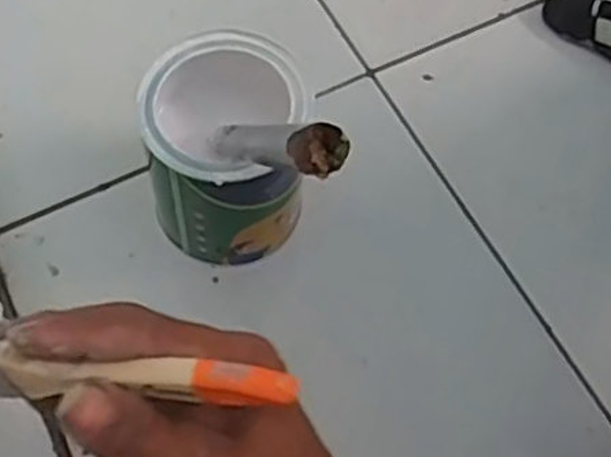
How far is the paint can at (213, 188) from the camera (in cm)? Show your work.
Opposite edges: (222, 30), (222, 266)
Actual size ≈ 14.5 cm
Size in the image = 266 − 30 = 236 px
Focal length ≈ 840 px
Distance from the camera = focal length × actual size / size in the image = 840 × 14.5 / 236 = 51.6 cm
